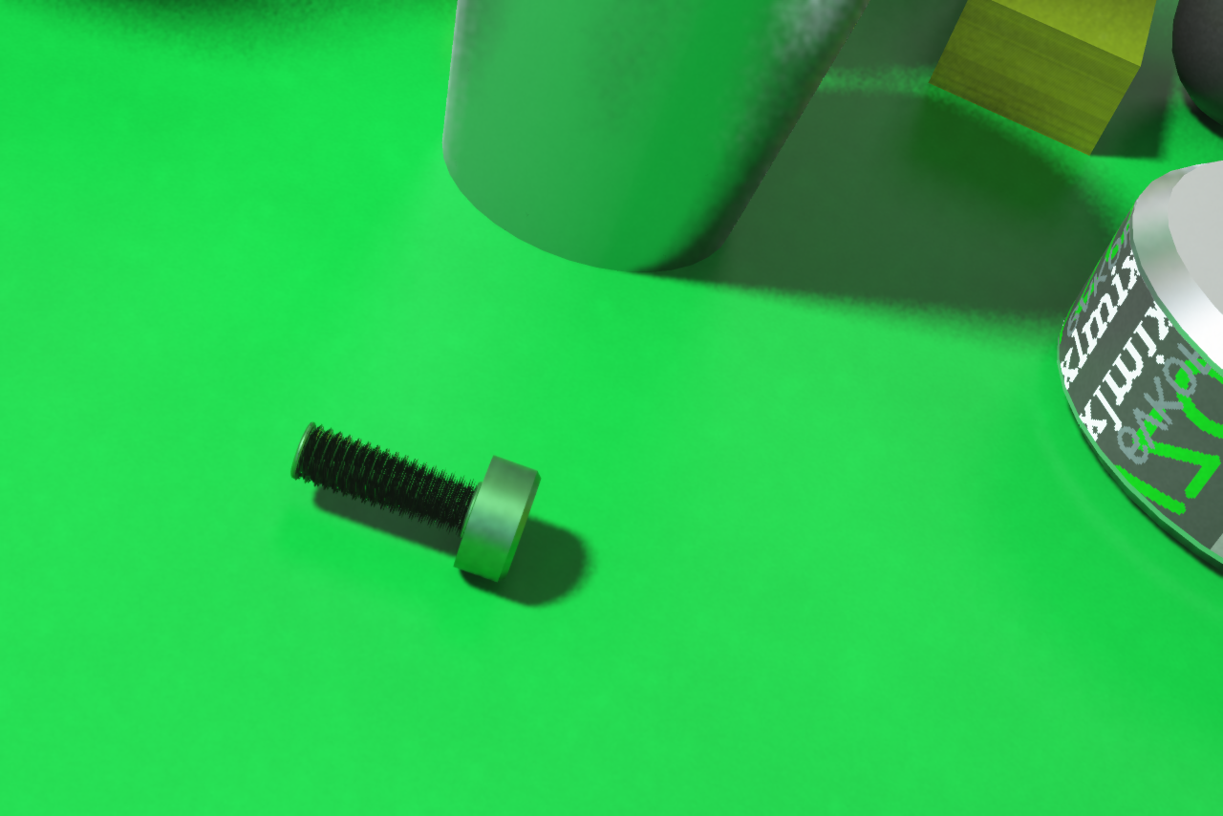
Is the bolt located at <400, 485> or is the spot at <1153, 464> the farther one from the camera? -> the spot at <1153, 464>
Is the spot at <1087, 616> or is the spot at <825, 93> the farther one from the camera? -> the spot at <825, 93>
Is the spot at <1071, 282> or is the spot at <662, 22> the farther one from the camera? -> the spot at <1071, 282>
What distance separates the spot at <586, 139> from the camera? -> 251 millimeters
Tell me the distance from the viewpoint to the spot at <618, 204>. -> 259 millimeters
